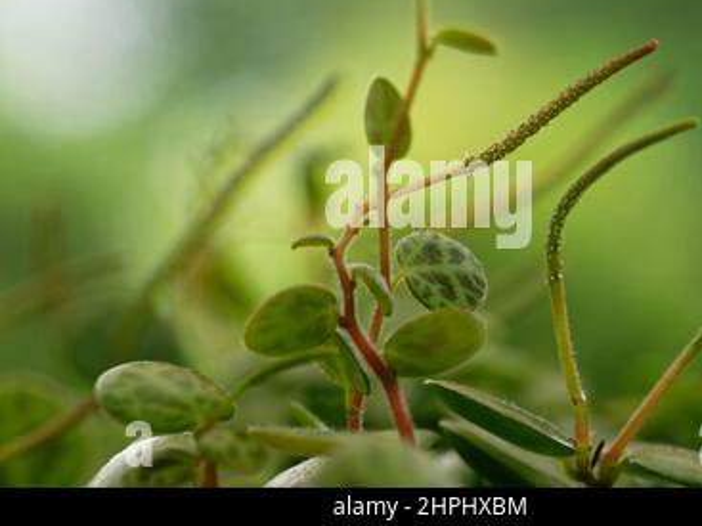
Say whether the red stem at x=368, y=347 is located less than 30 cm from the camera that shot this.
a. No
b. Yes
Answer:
b. Yes
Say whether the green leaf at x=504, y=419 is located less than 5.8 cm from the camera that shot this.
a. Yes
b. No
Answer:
b. No
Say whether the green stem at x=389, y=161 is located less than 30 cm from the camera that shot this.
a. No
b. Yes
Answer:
b. Yes
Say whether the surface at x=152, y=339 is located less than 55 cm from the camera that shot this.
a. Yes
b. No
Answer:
a. Yes
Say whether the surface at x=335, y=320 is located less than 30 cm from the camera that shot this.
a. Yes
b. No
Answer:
a. Yes
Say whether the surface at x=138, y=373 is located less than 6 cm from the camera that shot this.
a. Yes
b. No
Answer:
b. No
